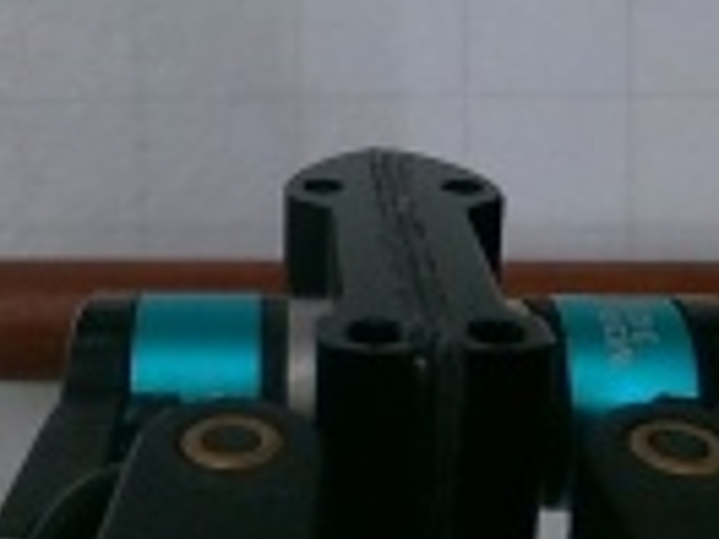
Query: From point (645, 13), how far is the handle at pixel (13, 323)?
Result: approx. 99mm
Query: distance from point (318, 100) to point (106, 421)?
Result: approx. 108mm
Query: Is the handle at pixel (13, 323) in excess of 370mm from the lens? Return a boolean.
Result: false
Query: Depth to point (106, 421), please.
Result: approx. 71mm
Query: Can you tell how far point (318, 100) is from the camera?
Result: approx. 173mm
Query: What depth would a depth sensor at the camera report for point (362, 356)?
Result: approx. 73mm
